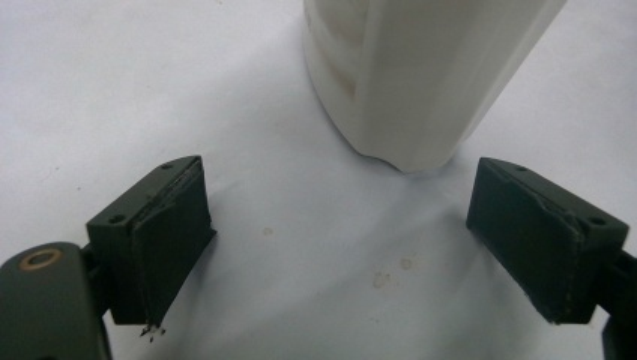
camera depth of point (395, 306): 0.092 m
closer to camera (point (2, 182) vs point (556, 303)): point (556, 303)
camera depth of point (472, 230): 0.099 m
